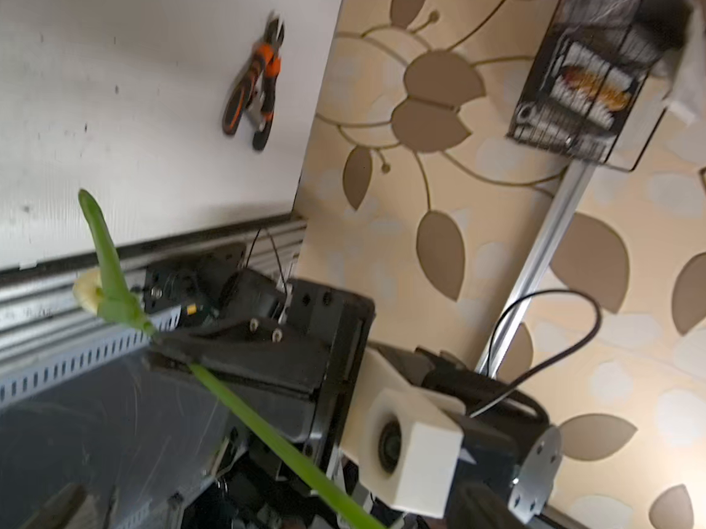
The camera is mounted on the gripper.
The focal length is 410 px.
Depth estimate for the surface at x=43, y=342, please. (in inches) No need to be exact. 15 in
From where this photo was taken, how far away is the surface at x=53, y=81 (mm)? 304 mm
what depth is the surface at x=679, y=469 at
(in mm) 686 mm
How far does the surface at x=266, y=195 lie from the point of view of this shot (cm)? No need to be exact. 67 cm
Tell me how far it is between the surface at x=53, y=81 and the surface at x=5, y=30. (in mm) 46 mm
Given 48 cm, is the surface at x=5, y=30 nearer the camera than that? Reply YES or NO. YES
